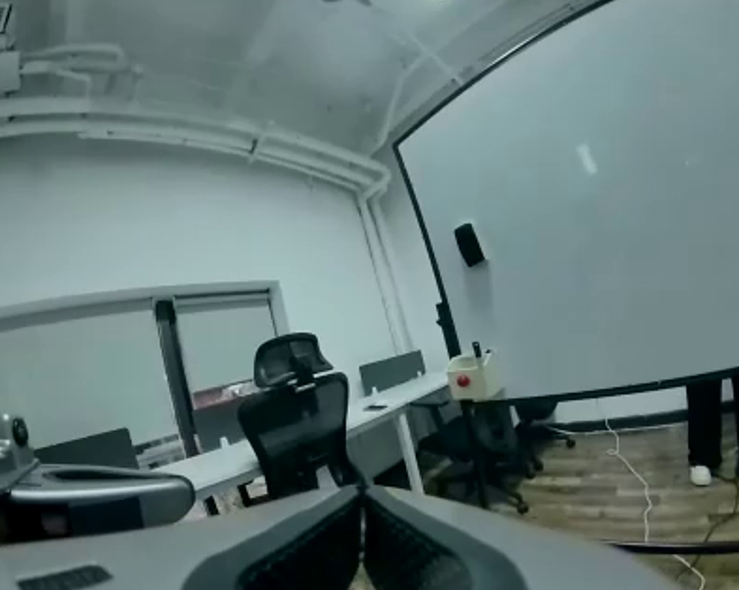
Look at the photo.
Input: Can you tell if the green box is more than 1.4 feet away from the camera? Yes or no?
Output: I can't answer that: there isn't a green box in the photo.
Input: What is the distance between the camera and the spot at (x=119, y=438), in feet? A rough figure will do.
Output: 3 feet
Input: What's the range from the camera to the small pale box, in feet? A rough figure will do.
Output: 2 feet
